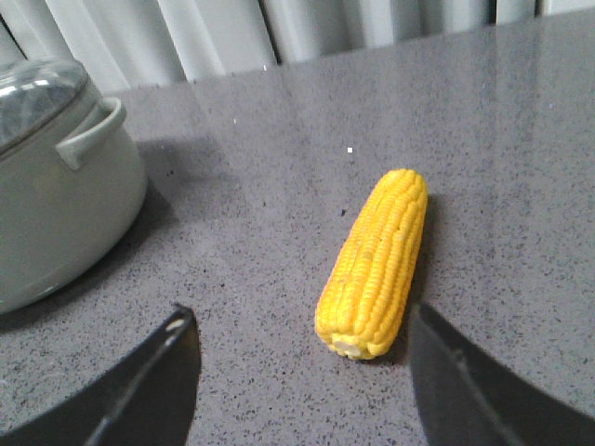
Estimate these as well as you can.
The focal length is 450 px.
In the left-right direction, how far is the pot at (72, 177) from the fingers (m)?
=> 0.179 meters to the left.
Along the gripper's pointing direction, how far is the fingertip plane from the corn at (360, 308) (m)?
=> 0.128 meters.
Does the corn at (360, 308) lie left or right of the jaws?
=> Right.
How far forward until the jaws are level with the pot at (72, 177) (m)?
=> 0.257 meters.
